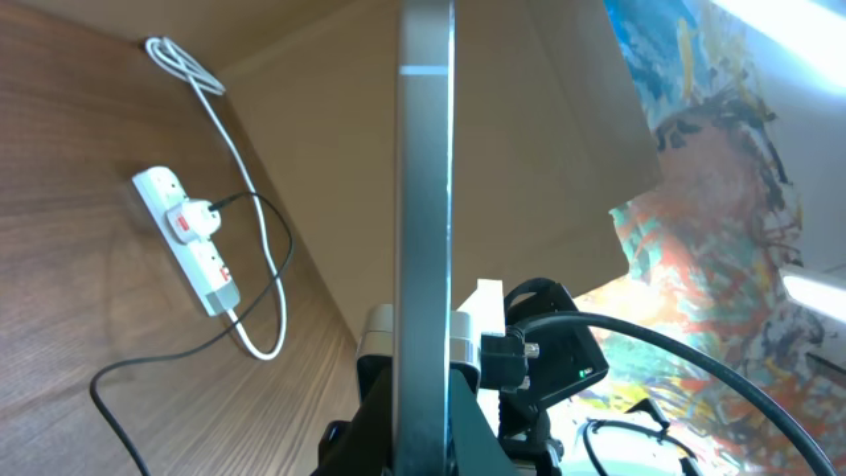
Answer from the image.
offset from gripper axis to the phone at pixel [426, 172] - right by 0.1 inches, then up by 2.1 inches
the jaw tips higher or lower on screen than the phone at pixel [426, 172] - lower
